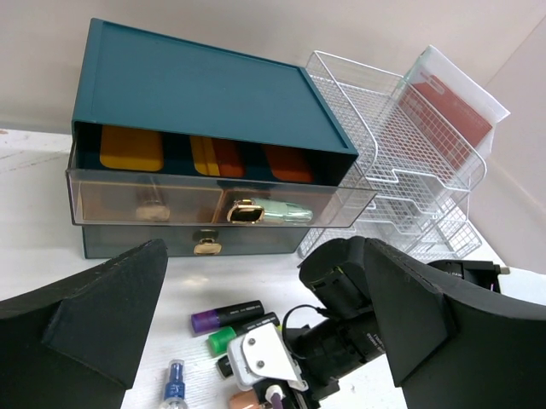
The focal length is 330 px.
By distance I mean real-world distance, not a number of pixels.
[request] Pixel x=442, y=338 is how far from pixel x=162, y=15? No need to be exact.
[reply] around 24 inches
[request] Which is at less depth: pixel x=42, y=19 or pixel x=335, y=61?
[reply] pixel x=42, y=19
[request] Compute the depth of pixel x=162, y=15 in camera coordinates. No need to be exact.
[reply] around 21 inches
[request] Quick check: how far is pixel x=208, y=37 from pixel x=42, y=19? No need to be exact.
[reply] around 10 inches
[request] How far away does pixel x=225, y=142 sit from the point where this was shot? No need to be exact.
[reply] around 19 inches
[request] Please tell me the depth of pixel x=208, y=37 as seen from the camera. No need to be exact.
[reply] around 23 inches
